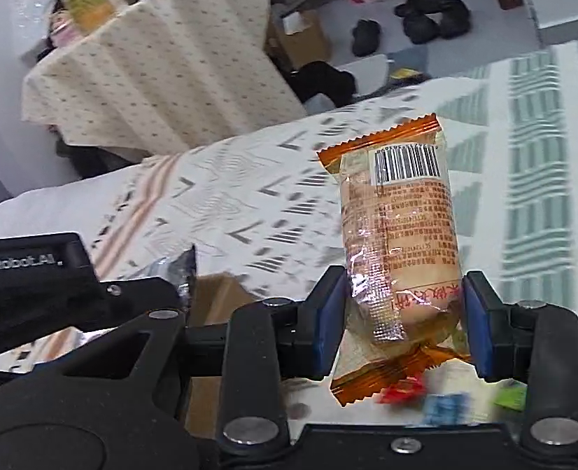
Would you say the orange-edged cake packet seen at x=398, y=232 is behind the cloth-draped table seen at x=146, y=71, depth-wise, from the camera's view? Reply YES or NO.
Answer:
NO
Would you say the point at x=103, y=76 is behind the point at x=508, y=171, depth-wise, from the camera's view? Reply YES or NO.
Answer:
YES
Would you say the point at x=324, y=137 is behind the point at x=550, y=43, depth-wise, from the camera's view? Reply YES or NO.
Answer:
NO
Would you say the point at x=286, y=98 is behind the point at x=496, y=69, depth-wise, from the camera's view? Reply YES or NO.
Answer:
YES
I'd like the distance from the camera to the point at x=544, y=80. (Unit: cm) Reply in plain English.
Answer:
The point at x=544, y=80 appears at a camera distance of 47.6 cm.
